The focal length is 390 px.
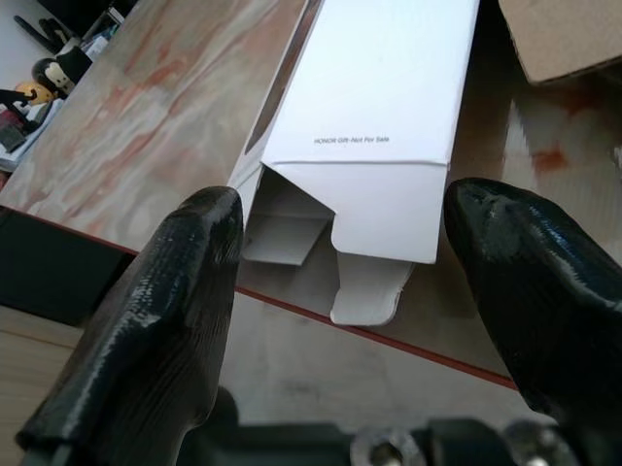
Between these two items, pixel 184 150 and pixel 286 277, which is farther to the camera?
pixel 184 150

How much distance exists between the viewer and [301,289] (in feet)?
0.426

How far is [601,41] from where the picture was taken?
0.253 feet

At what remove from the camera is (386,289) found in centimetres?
9.3

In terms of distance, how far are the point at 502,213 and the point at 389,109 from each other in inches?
1.89

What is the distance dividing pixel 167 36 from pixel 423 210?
407mm

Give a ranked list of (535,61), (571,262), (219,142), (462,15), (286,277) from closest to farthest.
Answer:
(571,262), (535,61), (462,15), (286,277), (219,142)

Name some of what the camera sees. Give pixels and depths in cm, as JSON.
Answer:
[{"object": "white box", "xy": [375, 117], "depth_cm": 10.7}]

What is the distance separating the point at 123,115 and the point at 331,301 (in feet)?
1.047

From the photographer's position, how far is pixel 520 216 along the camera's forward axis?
68 mm

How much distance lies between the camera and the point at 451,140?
0.097 m

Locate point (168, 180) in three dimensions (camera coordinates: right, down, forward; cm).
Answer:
(-8.3, -3.0, 23.9)

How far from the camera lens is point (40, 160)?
450 millimetres

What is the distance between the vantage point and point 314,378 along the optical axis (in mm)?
931

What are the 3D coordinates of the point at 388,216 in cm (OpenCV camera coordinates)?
(1.9, -0.3, 9.3)

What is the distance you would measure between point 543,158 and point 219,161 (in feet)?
0.517

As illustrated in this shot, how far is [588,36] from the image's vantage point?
3.12 inches
